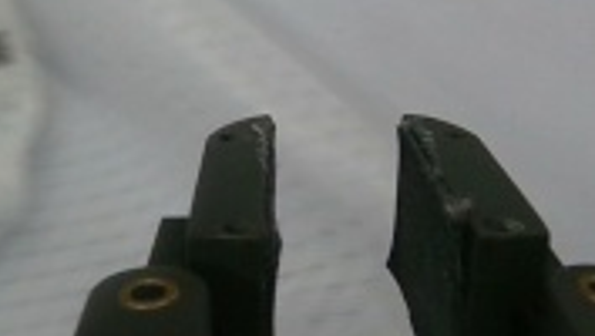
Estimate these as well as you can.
depth of the spot at pixel (328, 183)
7.1 inches.
How far does the spot at pixel (95, 193) lie from the point of view of this shot?
7.3 inches.
Between the spot at pixel (183, 41) and the spot at pixel (280, 220), which is at greater depth?
The spot at pixel (183, 41).
Okay, the spot at pixel (465, 59) versus the spot at pixel (91, 307): which one's closer to the camera?
The spot at pixel (91, 307).
